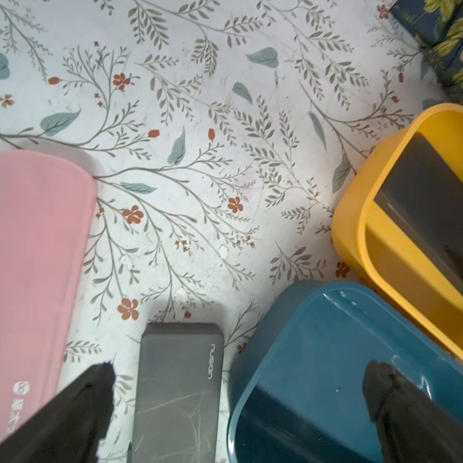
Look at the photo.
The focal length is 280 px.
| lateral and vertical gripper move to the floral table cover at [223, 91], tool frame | left 2.2 cm, then up 7.2 cm |
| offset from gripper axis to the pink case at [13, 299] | left 17.2 cm, then down 5.3 cm |
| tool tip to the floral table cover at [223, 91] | 22.9 cm |
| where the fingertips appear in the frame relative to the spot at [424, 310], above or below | below |
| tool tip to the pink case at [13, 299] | 20.5 cm |
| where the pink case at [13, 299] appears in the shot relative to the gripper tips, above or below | above |
